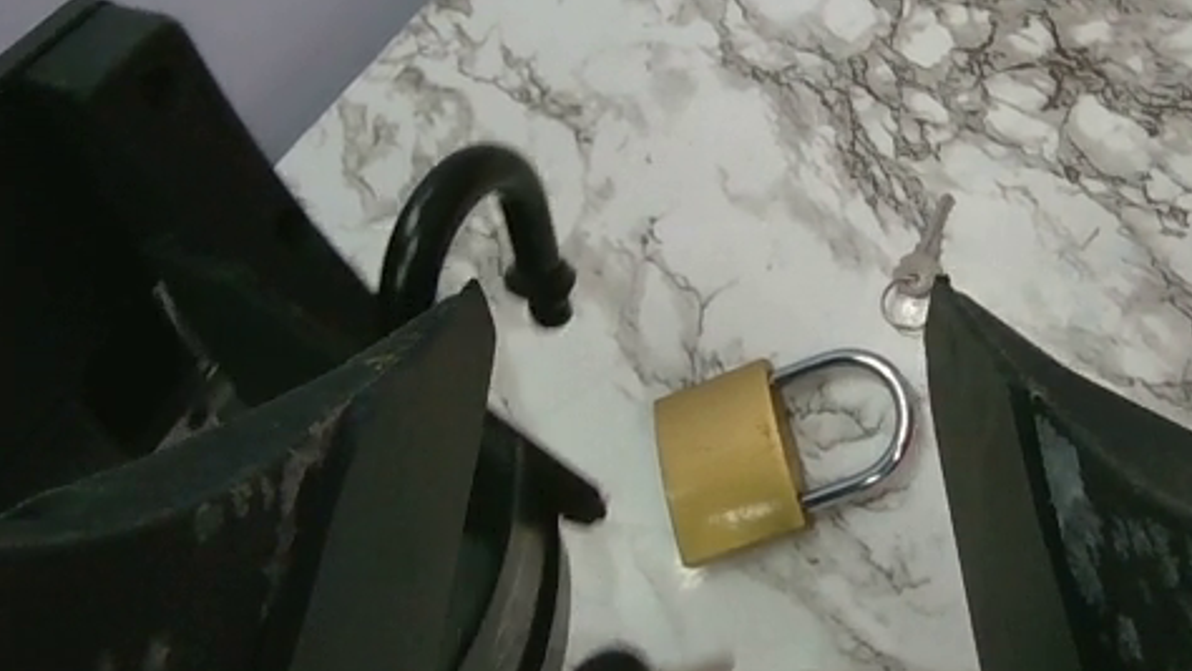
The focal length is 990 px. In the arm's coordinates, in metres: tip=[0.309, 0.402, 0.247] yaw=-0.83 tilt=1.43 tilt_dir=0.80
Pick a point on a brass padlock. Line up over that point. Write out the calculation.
Brass padlock: at (735, 488)
Where the gripper would land: (1012, 569)
Error right in the picture ~ -0.093 m
Error up in the picture ~ 0.033 m
Picture right, in the arm's axes = (cos(yaw), sin(yaw)) = (cos(-0.83), sin(-0.83)) = (0.675, -0.738)
Picture up, in the arm's axes = (-sin(yaw), cos(yaw)) = (0.738, 0.675)
Move = error right * picture right + error up * picture up = -0.093 * (0.675, -0.738) + 0.033 * (0.738, 0.675) = (-0.038, 0.091) m
Goal = tip + move = (0.309, 0.402) + (-0.038, 0.091) = (0.271, 0.493) m
Distance to move = sqrt((-0.038)**2 + 0.091**2) = 0.099 m
Lined up before moving (within 0.02 m)? 0.099 >= 0.02, so no
